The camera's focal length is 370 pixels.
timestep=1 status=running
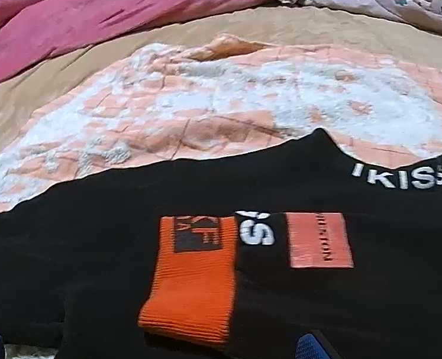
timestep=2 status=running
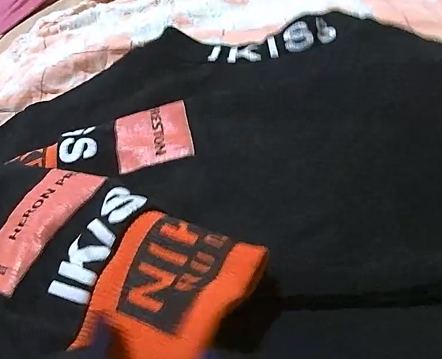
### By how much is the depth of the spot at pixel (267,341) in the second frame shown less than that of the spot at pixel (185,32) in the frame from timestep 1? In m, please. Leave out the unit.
0.600

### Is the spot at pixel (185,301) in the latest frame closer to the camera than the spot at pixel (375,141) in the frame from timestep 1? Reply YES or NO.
YES

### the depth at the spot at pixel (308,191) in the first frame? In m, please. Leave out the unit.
0.269

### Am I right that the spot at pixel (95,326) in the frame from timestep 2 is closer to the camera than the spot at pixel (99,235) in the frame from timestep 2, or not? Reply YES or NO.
YES

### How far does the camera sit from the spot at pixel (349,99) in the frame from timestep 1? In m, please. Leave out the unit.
0.403

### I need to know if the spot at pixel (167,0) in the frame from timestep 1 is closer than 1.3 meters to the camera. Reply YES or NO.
YES

